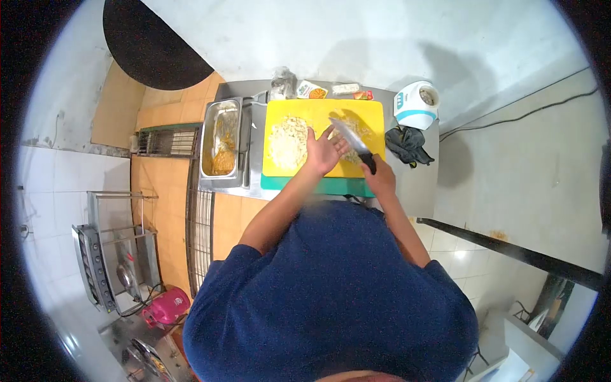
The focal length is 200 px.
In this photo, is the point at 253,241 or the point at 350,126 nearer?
the point at 253,241

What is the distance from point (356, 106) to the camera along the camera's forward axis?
67.7 centimetres

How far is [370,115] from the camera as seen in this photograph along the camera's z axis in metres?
0.670

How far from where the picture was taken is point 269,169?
0.700 meters

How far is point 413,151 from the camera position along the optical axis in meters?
0.672

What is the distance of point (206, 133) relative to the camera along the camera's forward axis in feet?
2.238

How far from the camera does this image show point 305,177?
0.478 m

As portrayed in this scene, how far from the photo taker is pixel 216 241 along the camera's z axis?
5.083 feet

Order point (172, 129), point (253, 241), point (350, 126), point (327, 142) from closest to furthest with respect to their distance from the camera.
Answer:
1. point (253, 241)
2. point (327, 142)
3. point (350, 126)
4. point (172, 129)

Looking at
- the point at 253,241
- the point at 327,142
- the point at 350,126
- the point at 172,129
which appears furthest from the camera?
the point at 172,129

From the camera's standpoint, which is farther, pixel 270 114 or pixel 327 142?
pixel 270 114

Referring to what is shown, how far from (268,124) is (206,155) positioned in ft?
0.925

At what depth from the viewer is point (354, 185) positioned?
68.0 cm

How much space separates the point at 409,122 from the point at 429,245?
4.225 ft

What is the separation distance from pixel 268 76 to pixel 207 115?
0.979 ft

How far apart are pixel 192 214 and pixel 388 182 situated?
5.686ft

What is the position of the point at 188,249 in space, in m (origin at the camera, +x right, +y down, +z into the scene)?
(-1.284, 0.595, 1.582)

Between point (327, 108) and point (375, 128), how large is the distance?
18.8cm

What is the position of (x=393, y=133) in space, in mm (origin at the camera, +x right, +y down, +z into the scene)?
(287, -215, 673)

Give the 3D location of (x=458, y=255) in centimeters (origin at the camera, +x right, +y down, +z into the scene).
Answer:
(145.2, 66.9, 153.2)

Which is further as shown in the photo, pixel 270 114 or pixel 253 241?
pixel 270 114

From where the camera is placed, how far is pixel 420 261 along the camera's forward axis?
0.422 meters

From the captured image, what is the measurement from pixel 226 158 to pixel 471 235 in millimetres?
1164
